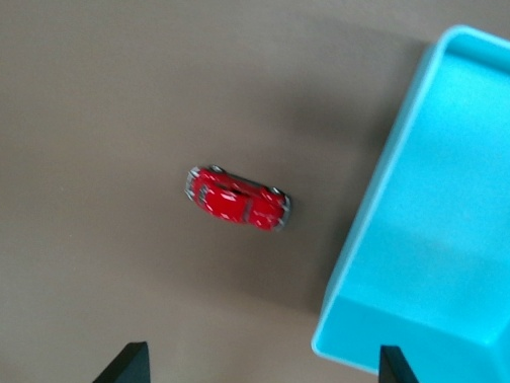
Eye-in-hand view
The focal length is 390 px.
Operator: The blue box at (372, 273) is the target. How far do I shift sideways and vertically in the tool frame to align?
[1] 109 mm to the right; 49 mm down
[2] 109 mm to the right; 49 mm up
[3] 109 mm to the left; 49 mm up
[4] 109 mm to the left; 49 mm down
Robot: 1
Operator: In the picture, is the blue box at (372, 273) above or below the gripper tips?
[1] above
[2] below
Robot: 1
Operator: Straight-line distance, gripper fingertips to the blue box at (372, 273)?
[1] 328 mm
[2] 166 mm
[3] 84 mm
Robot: 1
